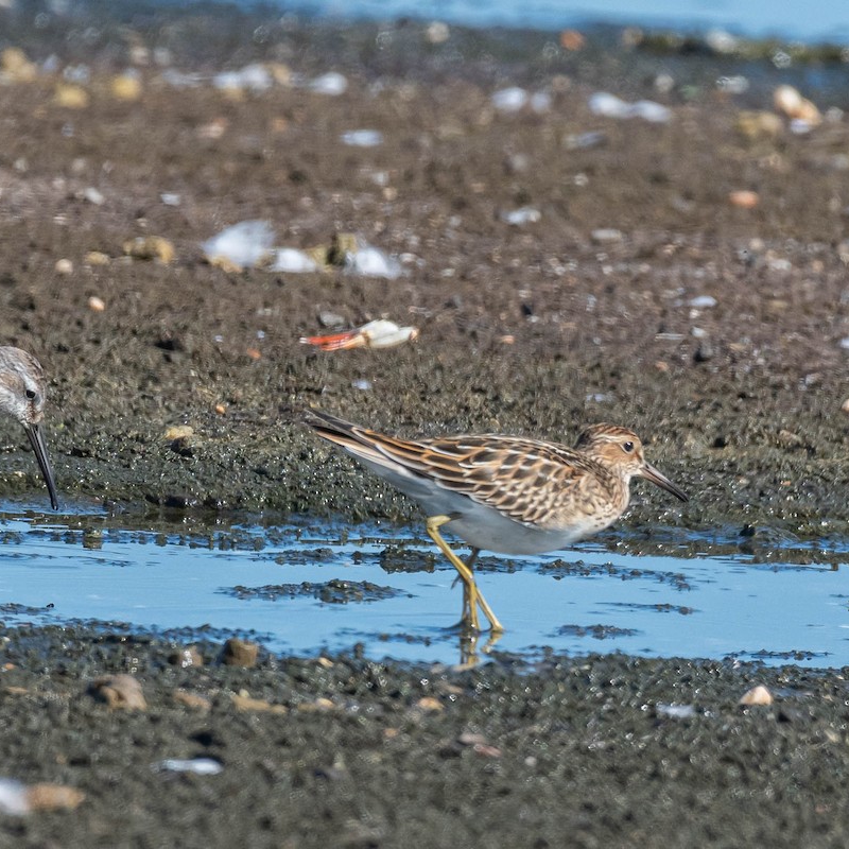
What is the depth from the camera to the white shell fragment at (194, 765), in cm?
521.5
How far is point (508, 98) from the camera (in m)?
17.438
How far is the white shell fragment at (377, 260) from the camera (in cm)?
1203.1
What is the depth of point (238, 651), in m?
6.371
